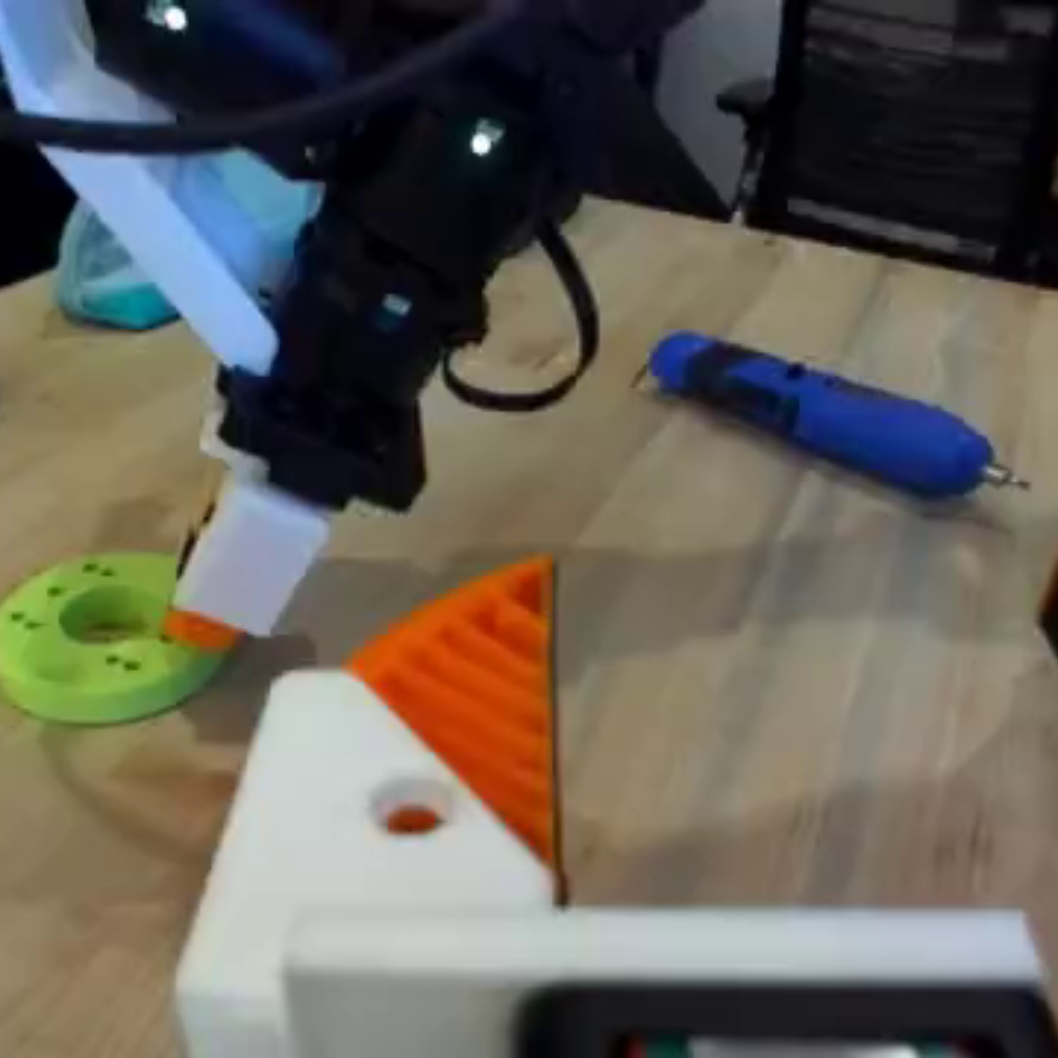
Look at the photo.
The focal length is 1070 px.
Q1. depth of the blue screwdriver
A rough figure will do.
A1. ~57 centimeters

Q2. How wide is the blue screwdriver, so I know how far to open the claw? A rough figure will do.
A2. ~4 centimeters

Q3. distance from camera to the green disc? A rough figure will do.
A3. ~40 centimeters

